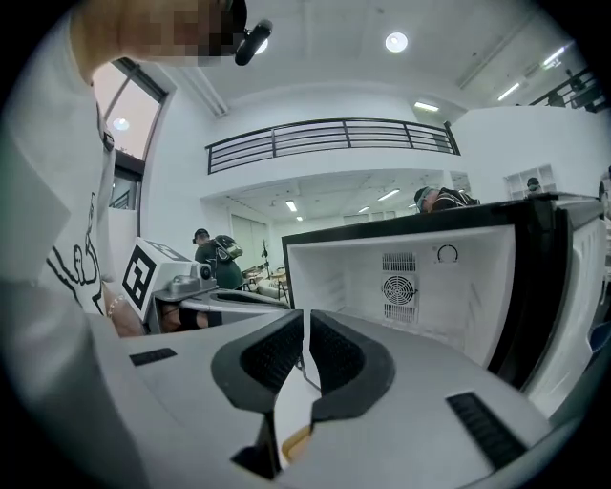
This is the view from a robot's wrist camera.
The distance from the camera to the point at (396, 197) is 14.1 ft.
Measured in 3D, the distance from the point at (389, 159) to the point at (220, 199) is 13.2 ft.
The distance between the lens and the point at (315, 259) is 1.3 ft.
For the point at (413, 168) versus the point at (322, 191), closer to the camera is the point at (413, 168).
